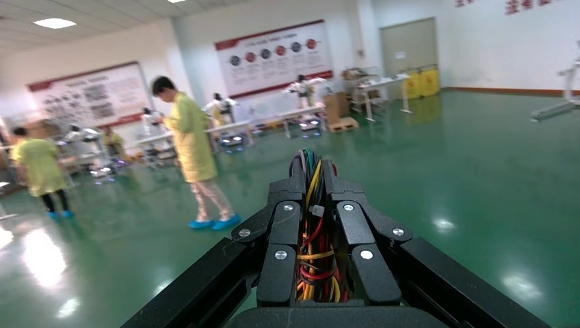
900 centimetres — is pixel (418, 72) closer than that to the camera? yes
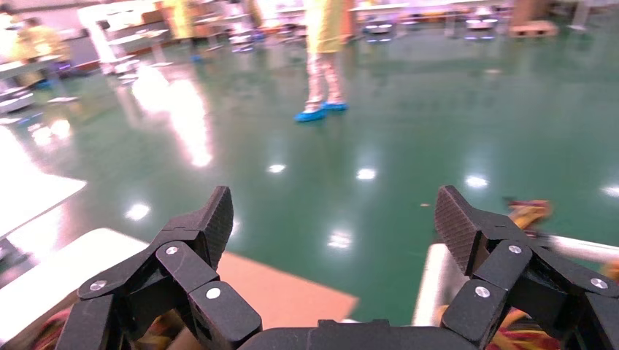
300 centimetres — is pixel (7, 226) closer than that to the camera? yes
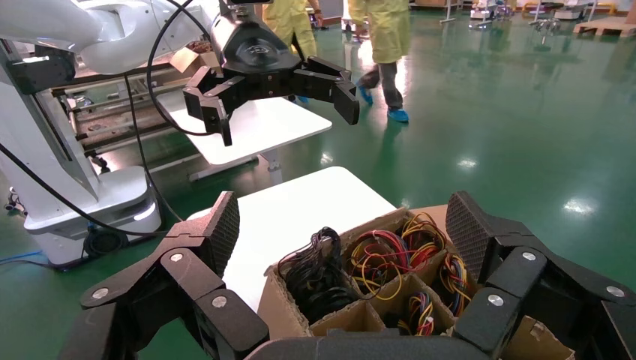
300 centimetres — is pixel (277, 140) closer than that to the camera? yes
